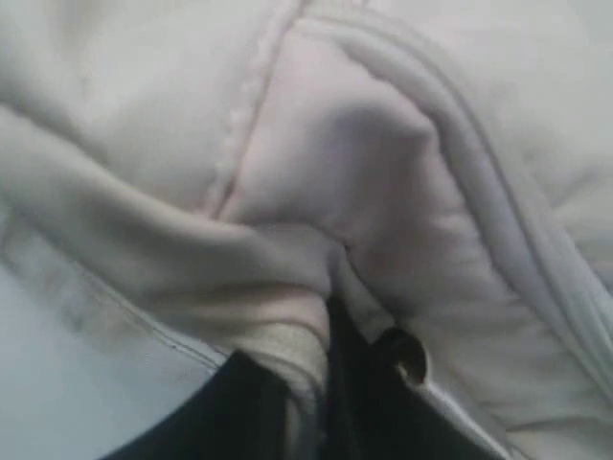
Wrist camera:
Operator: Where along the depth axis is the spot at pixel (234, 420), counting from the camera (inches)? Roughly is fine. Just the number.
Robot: 3
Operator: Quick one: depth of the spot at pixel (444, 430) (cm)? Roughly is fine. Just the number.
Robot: 7
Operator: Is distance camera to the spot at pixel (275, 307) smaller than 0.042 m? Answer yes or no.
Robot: no
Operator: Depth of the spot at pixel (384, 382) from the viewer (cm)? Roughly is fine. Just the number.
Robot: 8
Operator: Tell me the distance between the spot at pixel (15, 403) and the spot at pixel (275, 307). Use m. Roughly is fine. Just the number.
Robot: 0.18
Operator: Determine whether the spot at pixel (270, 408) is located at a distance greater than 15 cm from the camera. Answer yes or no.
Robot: no
